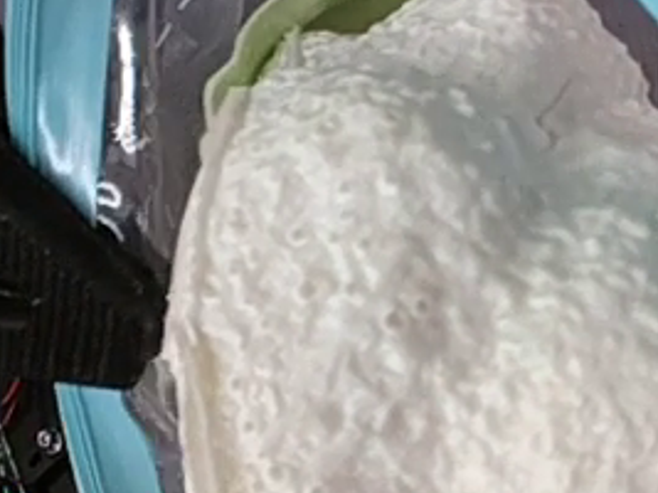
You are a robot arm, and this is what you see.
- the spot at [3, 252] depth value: 10 centimetres
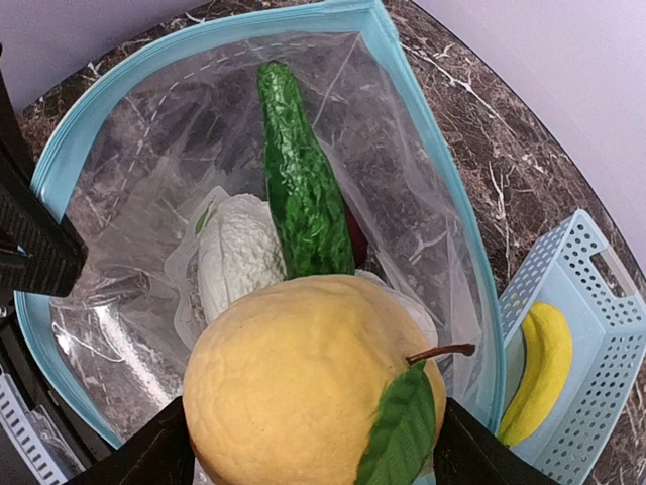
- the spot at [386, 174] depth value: 38 centimetres
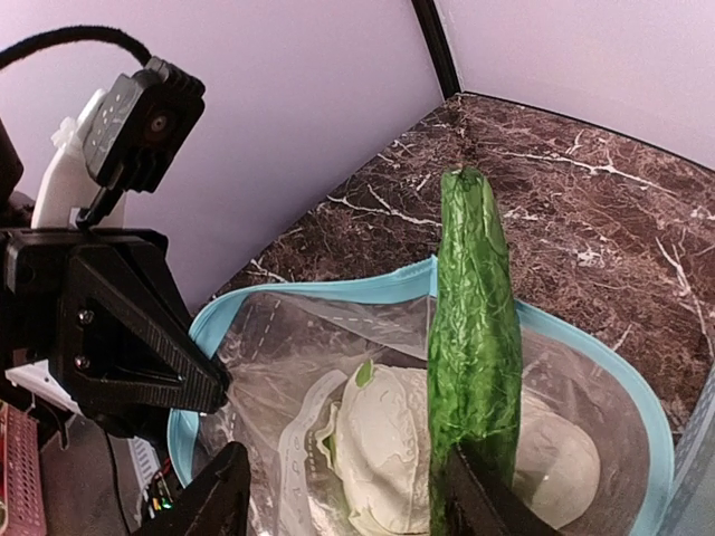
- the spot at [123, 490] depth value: 40 centimetres
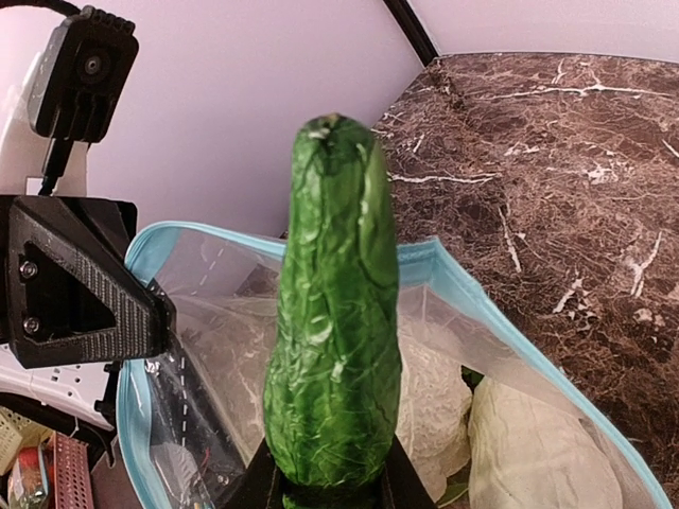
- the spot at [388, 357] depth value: 6 centimetres
